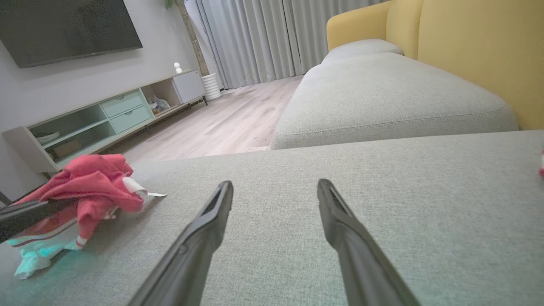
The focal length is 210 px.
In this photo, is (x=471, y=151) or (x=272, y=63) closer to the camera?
(x=471, y=151)

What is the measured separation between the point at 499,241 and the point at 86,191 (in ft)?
1.315

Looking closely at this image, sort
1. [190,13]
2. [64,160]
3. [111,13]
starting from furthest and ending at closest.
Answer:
[190,13] → [111,13] → [64,160]

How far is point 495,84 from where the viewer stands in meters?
0.508

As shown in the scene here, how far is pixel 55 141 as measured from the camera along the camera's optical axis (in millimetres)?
1544

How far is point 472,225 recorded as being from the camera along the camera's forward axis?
0.159m

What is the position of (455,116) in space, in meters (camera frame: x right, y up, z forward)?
(0.388, 0.114, 0.432)

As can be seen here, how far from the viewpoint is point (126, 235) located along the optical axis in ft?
0.830

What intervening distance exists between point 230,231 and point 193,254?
149mm

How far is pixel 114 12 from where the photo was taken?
199.3 cm

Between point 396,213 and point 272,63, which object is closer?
point 396,213

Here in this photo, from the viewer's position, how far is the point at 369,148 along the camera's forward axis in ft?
1.029

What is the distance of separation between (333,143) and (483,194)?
343 mm

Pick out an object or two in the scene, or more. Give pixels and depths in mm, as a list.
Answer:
- shelf (65,137): 1593 mm

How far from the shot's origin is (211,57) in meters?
3.562

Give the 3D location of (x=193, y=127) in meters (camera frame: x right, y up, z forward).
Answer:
(-0.794, 0.428, 2.106)

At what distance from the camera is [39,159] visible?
1.489 m

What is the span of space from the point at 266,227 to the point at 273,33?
368.5 cm
